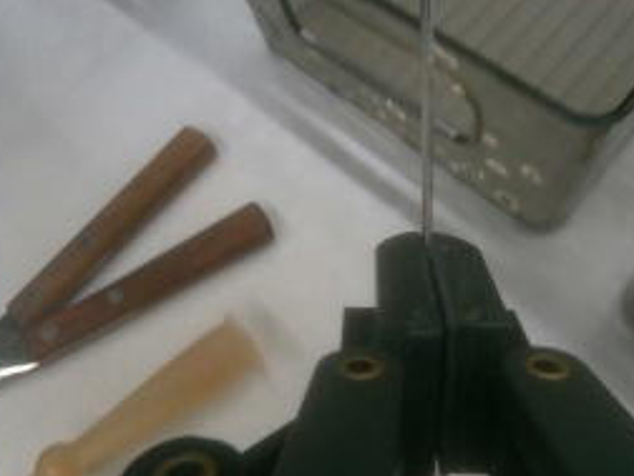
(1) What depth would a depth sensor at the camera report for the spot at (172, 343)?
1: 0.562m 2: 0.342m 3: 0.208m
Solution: 3
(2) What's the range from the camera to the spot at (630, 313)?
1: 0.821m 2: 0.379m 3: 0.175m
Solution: 3
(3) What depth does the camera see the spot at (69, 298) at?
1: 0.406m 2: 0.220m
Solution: 2
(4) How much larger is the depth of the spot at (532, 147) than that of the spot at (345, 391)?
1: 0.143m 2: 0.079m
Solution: 2
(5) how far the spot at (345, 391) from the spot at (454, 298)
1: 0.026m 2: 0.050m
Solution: 1
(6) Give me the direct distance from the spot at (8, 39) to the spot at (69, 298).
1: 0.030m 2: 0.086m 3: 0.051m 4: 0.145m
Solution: 4
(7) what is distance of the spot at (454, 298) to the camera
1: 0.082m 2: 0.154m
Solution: 1
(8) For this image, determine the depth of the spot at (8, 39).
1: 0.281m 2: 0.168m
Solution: 1
